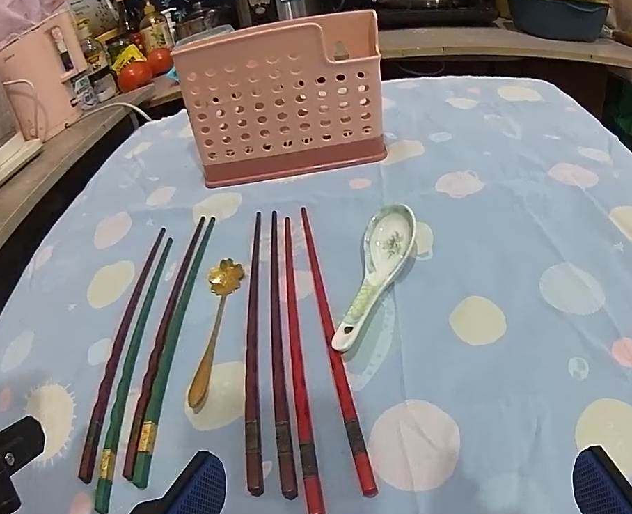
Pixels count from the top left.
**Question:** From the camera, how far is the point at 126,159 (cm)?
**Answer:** It's about 56.2cm away.

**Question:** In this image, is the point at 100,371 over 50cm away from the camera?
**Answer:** No.

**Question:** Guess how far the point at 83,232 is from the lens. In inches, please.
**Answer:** I'd estimate 16.9in.

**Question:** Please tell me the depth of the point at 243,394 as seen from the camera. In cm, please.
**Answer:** I'd estimate 23.5cm.

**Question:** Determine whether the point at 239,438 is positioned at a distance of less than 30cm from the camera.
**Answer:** Yes.

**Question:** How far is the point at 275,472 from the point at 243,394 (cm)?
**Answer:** Somewhere around 5.3cm.

